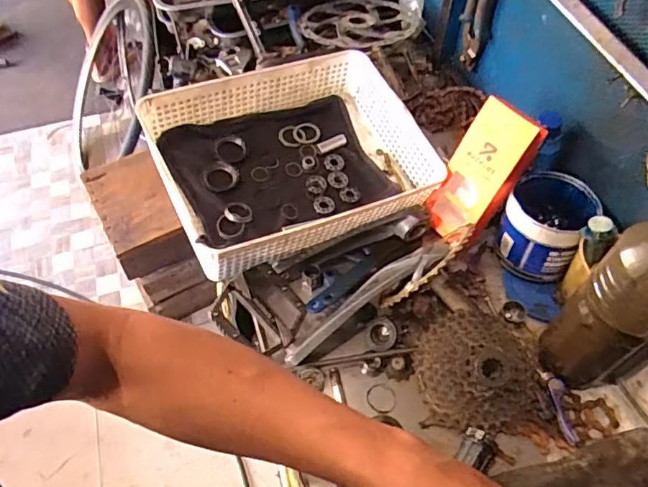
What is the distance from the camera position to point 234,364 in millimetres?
358

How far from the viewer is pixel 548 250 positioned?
60.5 cm

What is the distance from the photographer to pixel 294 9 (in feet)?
3.071

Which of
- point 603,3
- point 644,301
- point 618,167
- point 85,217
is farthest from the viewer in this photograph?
point 85,217

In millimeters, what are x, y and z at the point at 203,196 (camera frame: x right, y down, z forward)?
(-155, -61, 669)

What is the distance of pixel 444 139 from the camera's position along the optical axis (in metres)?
0.810

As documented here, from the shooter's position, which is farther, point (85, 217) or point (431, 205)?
point (85, 217)

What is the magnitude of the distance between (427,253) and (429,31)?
481mm

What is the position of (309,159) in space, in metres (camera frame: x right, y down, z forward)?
(-0.020, -0.117, 0.728)

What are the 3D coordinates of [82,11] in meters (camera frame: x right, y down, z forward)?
(-0.894, -0.856, 1.925)

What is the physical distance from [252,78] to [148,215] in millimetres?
684

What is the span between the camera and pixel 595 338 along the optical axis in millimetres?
488

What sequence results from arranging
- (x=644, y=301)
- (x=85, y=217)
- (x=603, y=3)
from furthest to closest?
(x=85, y=217)
(x=603, y=3)
(x=644, y=301)

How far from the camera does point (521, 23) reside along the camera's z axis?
0.663 m

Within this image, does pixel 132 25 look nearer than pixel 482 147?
No

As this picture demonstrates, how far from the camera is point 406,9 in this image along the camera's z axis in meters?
0.887

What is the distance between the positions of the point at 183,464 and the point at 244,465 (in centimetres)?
15.8

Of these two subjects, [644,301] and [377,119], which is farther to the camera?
[377,119]

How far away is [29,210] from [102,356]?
176.6 cm

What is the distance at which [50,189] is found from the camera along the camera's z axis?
1864 millimetres

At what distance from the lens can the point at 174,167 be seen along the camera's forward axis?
67.3 cm

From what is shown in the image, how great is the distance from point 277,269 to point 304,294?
0.160ft

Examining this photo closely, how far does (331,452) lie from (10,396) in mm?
187
